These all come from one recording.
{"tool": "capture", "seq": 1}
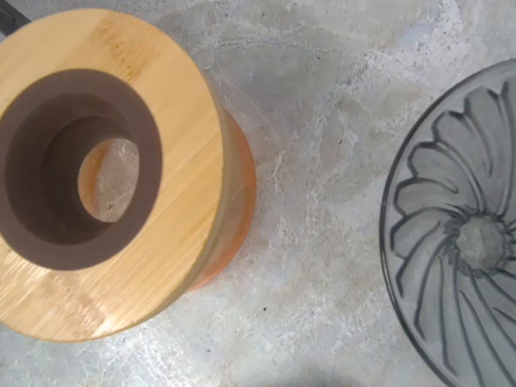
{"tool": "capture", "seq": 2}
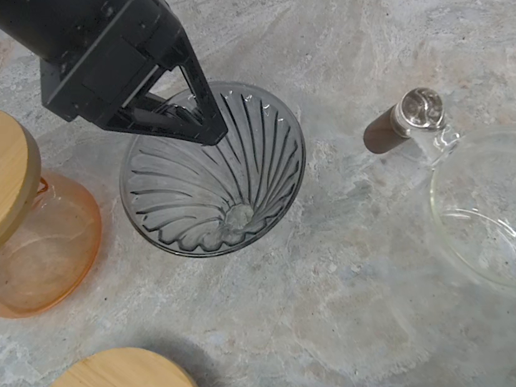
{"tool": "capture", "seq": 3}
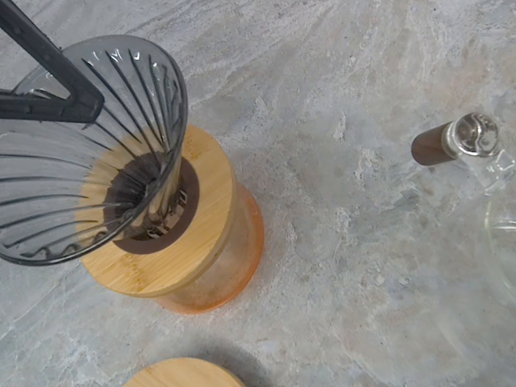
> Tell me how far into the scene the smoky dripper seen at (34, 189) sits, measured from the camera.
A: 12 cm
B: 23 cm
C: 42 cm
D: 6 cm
B
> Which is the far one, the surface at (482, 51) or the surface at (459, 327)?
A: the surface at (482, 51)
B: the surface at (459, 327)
A
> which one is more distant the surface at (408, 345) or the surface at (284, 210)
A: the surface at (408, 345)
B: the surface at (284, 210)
B
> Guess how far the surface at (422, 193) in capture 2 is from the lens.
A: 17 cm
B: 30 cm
B
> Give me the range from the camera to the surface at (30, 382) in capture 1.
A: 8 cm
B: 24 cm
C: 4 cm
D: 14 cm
B
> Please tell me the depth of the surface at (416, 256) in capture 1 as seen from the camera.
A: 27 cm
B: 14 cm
B
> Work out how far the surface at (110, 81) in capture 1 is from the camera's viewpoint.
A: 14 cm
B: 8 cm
A
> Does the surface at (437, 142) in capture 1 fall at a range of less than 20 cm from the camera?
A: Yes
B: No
A
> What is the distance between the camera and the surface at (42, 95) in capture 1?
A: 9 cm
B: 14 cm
B
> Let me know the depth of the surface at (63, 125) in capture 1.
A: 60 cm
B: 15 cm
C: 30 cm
B
